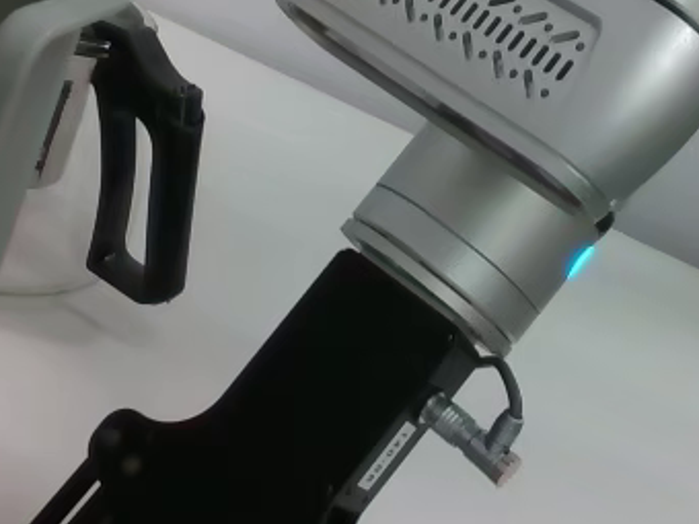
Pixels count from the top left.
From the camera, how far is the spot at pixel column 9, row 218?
Close to 29.2 centimetres.
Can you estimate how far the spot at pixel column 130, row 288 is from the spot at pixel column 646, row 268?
~44.1 centimetres
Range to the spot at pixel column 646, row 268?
About 85.1 centimetres from the camera.
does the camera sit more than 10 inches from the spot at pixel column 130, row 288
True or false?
true
